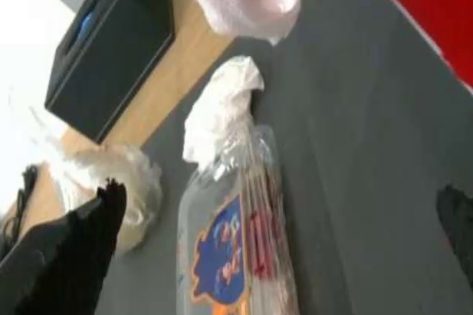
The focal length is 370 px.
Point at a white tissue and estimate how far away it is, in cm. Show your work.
Location: (222, 103)
Edges: (198, 96), (238, 122)
Span in pixels = √((238 − 198)² + (122 − 96)²) = 48 px
Actual span ≈ 4.4 cm
Distance from the camera = focal length × actual span / span in pixels = 370 × 4.4 / 48 = 33.9 cm
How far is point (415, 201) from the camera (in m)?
0.225
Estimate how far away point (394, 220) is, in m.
0.231
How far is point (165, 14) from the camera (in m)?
0.558
